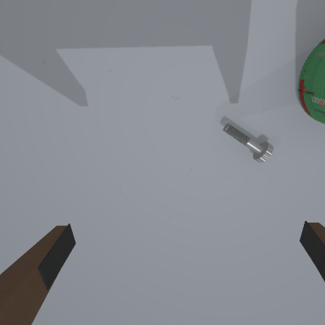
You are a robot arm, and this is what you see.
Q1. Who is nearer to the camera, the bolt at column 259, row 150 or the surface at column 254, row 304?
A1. The bolt at column 259, row 150 is closer to the camera.

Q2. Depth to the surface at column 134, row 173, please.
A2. Roughly 22.0 centimeters.

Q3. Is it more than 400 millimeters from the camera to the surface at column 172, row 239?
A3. Nope

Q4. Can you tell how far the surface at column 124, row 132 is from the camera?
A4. Close to 20.3 centimeters.

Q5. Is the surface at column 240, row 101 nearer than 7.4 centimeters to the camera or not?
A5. Nope

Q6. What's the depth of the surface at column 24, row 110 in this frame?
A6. About 20.3 centimeters.

